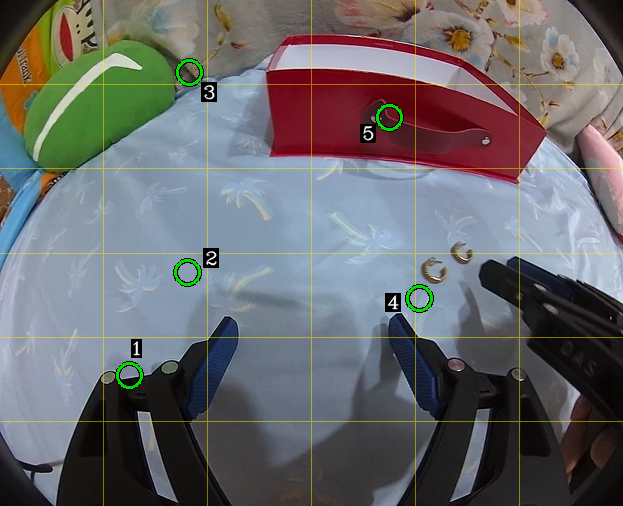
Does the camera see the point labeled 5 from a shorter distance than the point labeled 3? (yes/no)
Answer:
yes
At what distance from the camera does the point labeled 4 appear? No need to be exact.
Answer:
approx. 13cm
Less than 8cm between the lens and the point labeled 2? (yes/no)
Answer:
no
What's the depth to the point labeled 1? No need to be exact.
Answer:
approx. 10cm
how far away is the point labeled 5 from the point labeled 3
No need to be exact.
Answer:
approx. 49cm
